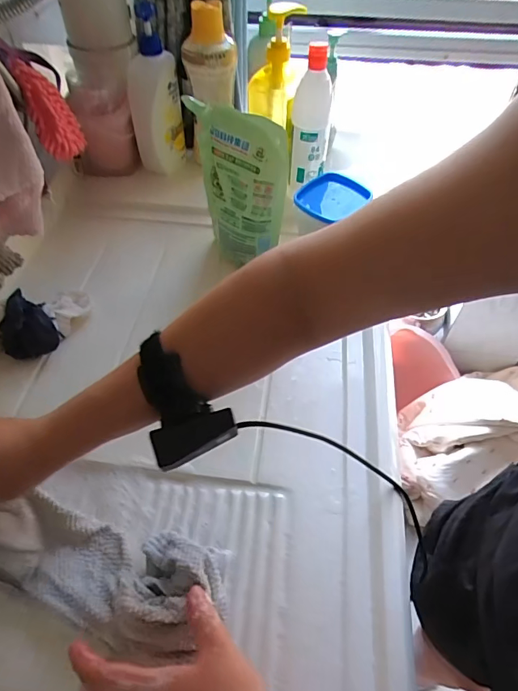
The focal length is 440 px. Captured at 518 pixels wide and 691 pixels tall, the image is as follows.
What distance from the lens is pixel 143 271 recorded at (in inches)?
30.03

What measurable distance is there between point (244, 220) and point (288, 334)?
1.034 ft

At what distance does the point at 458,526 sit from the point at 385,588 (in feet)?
0.618

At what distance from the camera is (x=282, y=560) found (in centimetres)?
43.7

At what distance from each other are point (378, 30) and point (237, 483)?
0.886 metres

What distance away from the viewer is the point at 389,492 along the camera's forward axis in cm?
45.9

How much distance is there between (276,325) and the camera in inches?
13.05

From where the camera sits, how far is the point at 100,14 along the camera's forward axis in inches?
26.73

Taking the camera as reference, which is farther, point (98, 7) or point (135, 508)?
point (98, 7)

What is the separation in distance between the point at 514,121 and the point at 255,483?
1.285 feet

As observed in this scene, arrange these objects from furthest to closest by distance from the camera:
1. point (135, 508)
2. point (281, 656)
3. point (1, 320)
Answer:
1. point (1, 320)
2. point (135, 508)
3. point (281, 656)

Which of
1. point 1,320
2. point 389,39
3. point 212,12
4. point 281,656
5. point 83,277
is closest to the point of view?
point 281,656

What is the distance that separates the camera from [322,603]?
16.22 inches

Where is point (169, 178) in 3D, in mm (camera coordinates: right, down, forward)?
(-161, -301, 788)

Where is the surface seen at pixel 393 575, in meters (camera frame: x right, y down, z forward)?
(0.128, 0.219, 0.422)

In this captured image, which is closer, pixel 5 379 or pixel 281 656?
pixel 281 656

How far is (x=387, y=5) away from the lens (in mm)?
785

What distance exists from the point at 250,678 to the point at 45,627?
0.733 ft

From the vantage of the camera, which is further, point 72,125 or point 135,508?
point 72,125

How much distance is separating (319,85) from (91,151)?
0.386m

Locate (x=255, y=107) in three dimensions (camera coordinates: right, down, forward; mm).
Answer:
(-5, -365, 669)

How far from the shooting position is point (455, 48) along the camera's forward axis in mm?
850

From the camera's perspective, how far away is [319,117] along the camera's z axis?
68.7 centimetres
